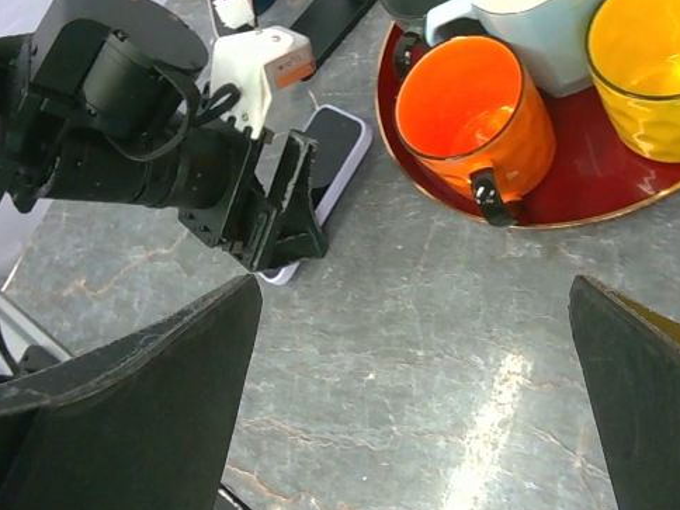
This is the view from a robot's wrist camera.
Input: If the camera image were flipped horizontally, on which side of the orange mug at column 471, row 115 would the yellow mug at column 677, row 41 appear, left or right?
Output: left
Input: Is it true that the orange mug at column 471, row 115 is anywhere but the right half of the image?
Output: no
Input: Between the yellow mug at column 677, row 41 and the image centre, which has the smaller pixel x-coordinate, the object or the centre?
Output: the centre
